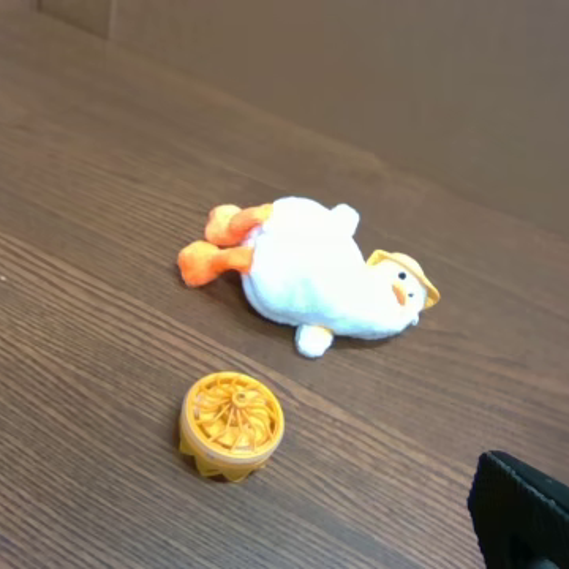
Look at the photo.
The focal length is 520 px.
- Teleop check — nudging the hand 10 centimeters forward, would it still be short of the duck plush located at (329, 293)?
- Yep.
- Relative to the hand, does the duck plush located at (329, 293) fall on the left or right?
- Right.
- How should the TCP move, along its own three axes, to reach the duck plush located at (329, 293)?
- Right by 6.3 centimeters / down by 6.8 centimeters / forward by 20.6 centimeters.
